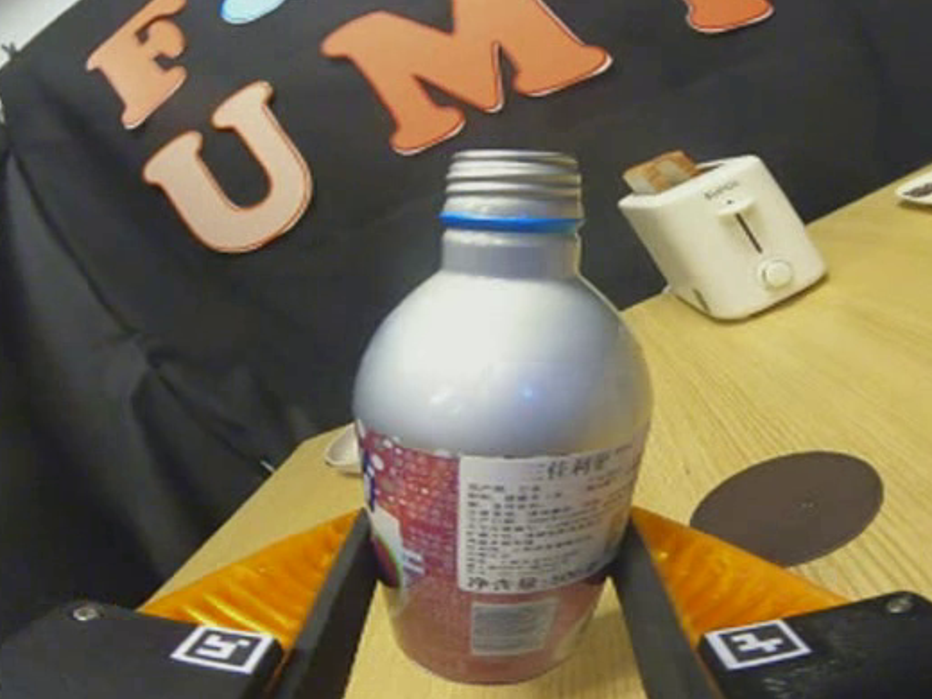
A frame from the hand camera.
What's the grasp width for the bottle? The breadth of the bottle is about 5.7cm.
